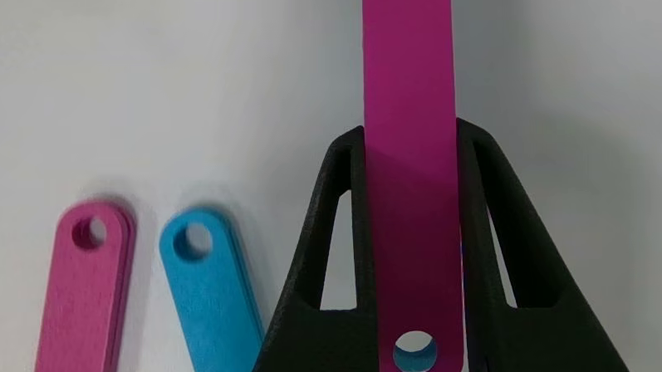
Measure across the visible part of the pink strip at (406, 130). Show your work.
Real size: about 2.0 cm
Edge pixels: (363, 132), (456, 128)
Size in the image = sqrt((456 - 363)^2 + (132 - 128)^2) = 93 px
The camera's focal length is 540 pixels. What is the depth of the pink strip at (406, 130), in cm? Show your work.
Distance = focal length * real size / size in the image = 540 * 2.0 / 93 = 11.6 cm
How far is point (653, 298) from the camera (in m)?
0.14
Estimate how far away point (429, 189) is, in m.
0.12
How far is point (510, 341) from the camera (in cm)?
8.1
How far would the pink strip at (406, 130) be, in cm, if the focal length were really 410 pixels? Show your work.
Distance = focal length * real size / size in the image = 410 * 2.0 / 93 = 8.8 cm
